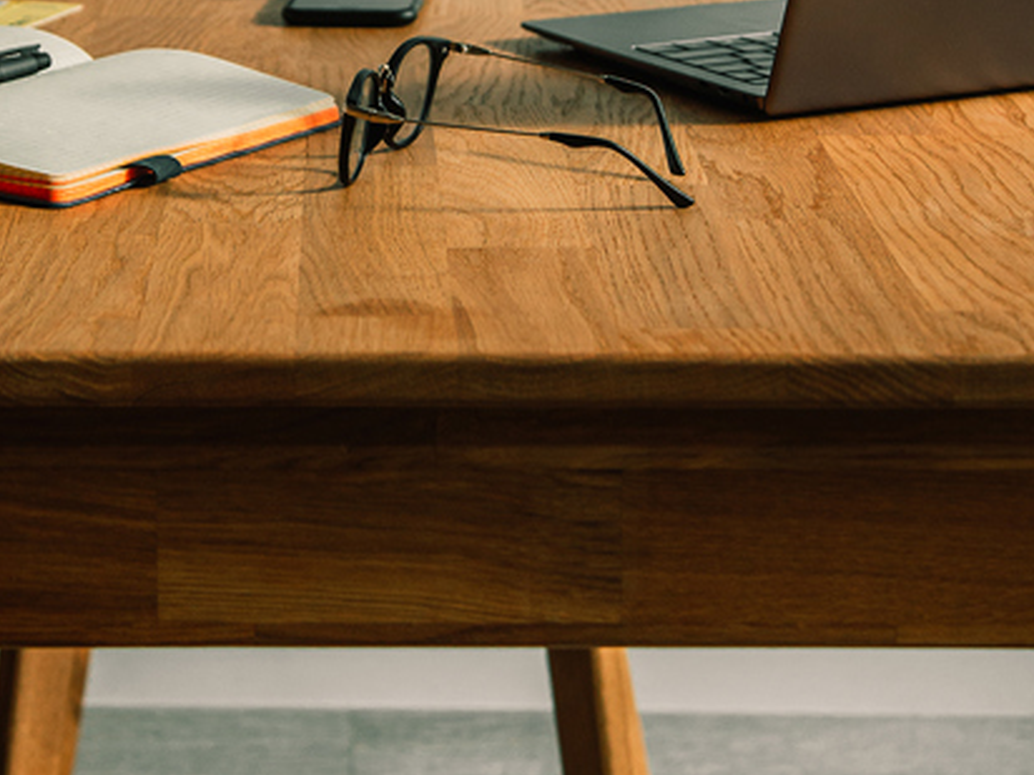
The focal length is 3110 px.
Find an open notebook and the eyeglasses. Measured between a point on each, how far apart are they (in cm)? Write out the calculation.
Open notebook: at (8, 119), depth: about 123.7 cm
Eyeglasses: at (412, 99), depth: about 131.8 cm
Gap in the image plane: about 16.5 cm
Depth gap = 131.8 - 123.7 = 8.1 cm
Distance = sqrt(gap in the image plane^2 + depth gap^2) = sqrt(16.5^2 + 8.1^2) = 18.4 cm
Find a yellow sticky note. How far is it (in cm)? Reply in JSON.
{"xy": [3, 13], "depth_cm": 148.9}
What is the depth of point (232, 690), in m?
2.007
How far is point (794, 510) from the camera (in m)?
1.035
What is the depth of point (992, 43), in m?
1.277
